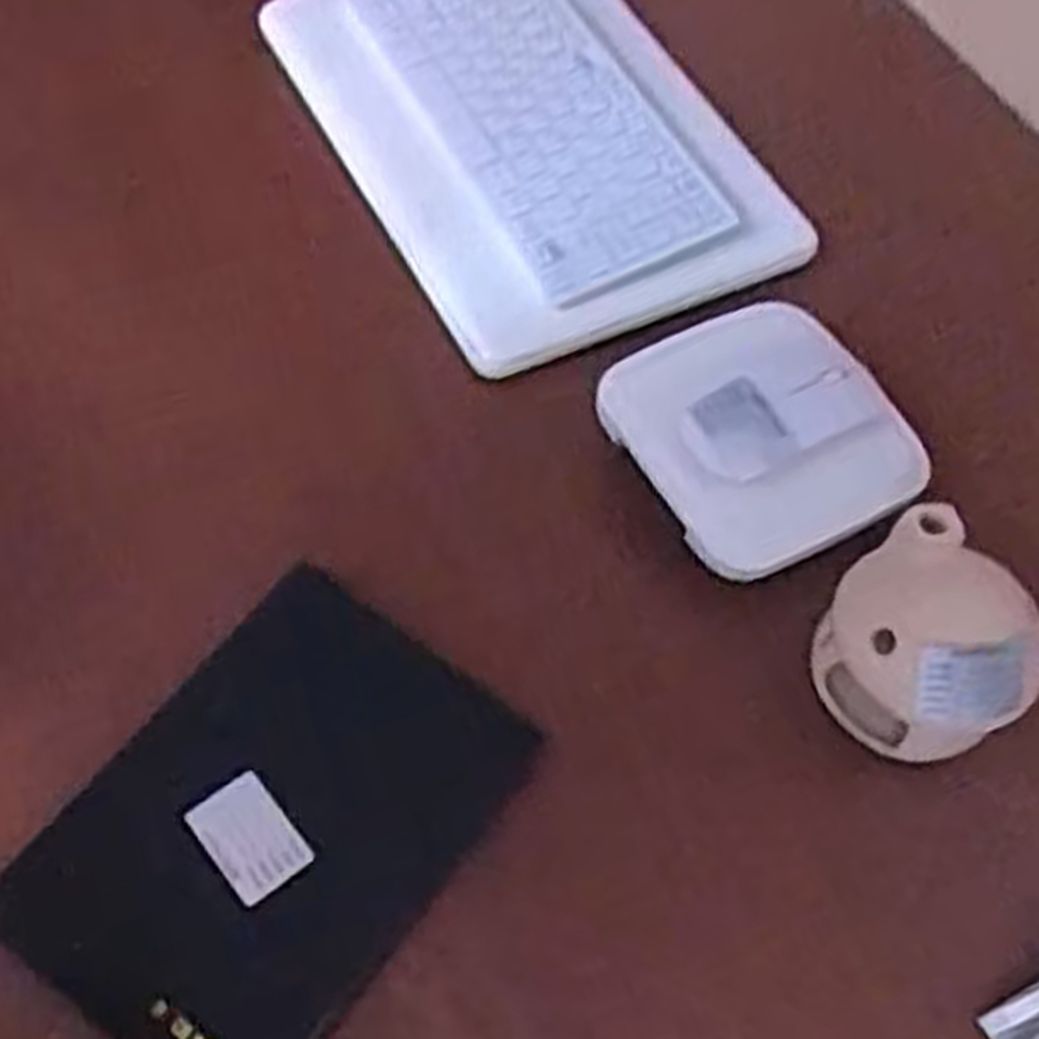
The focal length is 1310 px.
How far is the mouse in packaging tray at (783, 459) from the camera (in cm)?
66.0
